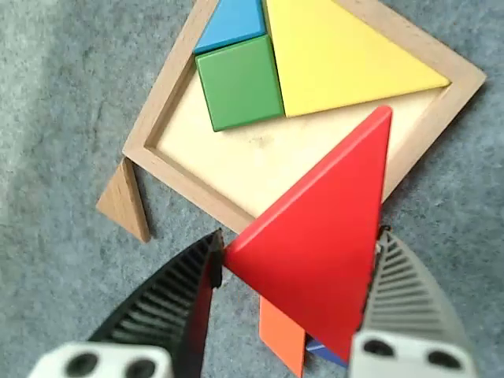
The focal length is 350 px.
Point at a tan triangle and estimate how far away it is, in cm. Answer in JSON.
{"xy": [127, 201], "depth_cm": 19.2}
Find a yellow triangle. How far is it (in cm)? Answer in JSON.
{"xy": [339, 59], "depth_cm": 15.0}
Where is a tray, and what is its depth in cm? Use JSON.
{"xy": [185, 188], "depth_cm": 18.3}
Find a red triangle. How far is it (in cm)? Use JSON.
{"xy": [323, 252], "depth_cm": 11.9}
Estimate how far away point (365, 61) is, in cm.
14.8
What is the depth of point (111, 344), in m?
0.077
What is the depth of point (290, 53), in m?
0.153
